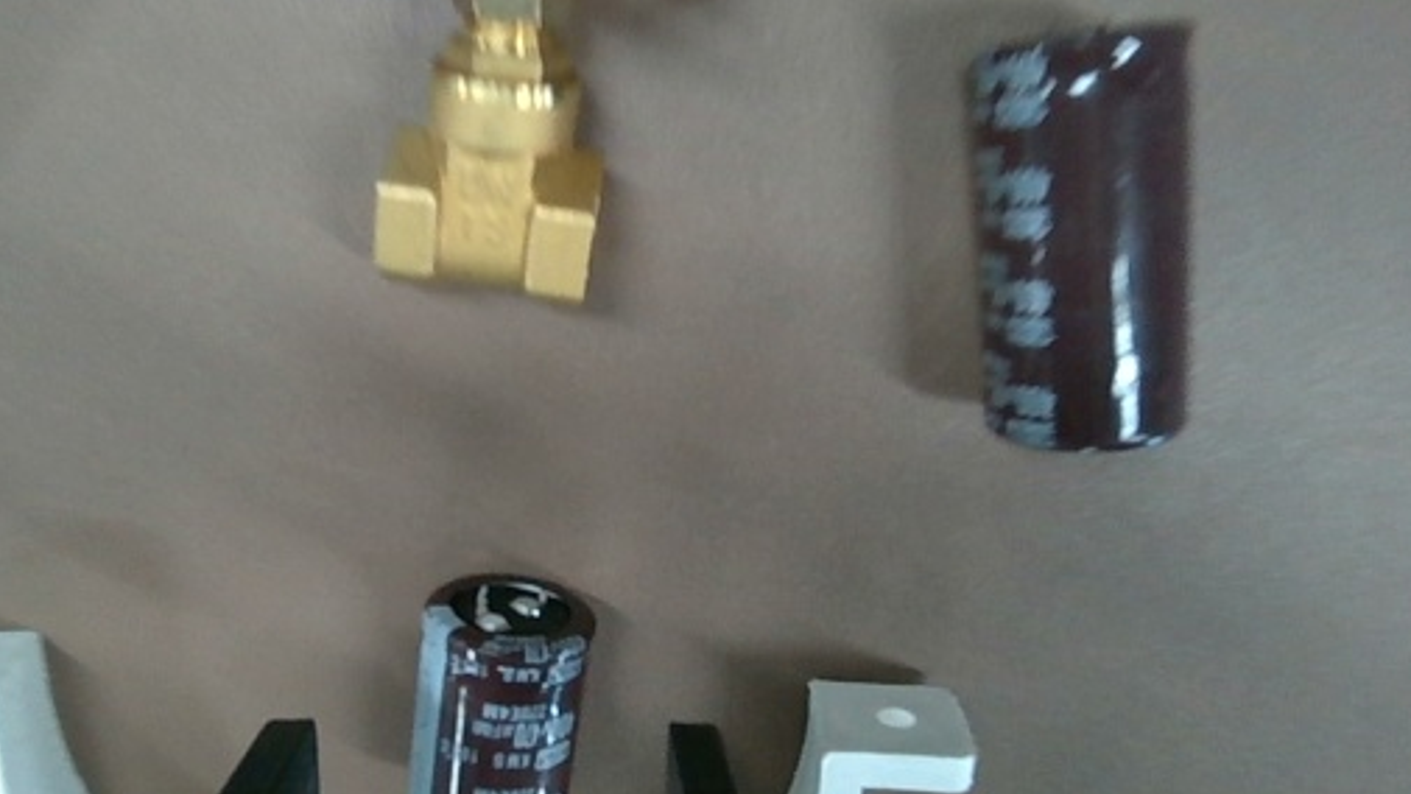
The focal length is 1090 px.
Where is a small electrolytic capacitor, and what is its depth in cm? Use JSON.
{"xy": [504, 719], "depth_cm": 18.2}
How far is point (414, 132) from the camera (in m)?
0.173
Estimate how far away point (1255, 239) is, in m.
0.182
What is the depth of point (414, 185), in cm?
16.5
